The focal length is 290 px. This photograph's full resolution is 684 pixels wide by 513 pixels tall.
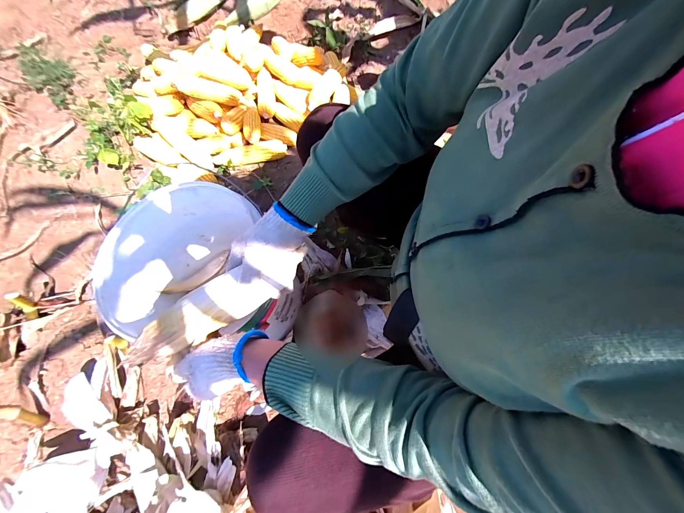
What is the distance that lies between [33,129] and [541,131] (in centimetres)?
151.5

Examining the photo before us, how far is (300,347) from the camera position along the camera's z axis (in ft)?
2.446

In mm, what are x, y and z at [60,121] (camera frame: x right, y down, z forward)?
(-954, -456, 994)

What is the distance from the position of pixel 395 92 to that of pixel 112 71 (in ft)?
4.934

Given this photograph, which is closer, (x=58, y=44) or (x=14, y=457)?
(x=14, y=457)

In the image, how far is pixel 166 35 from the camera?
1.220 metres

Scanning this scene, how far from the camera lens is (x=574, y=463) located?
0.145m

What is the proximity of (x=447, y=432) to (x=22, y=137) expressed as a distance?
1.542 m

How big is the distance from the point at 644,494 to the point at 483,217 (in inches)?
6.49

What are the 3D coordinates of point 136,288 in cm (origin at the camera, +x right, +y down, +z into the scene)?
(-41.9, 6.6, 59.8)

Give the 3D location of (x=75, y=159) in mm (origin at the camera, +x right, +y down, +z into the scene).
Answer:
(-886, -321, 975)

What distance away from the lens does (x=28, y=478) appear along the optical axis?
61.5 cm

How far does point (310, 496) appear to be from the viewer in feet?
0.905

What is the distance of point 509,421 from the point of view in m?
0.185

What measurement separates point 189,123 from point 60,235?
605 mm

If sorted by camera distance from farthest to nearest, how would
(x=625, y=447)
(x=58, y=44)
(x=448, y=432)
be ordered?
1. (x=58, y=44)
2. (x=448, y=432)
3. (x=625, y=447)

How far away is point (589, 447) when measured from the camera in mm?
142

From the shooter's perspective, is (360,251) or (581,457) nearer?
(581,457)

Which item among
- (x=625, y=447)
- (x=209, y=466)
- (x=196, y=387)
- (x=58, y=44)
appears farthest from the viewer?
(x=58, y=44)

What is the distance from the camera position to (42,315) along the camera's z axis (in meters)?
0.835

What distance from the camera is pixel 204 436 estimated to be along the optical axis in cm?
65.4

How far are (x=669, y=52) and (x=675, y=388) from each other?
0.487ft

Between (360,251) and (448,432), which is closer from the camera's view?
(448,432)
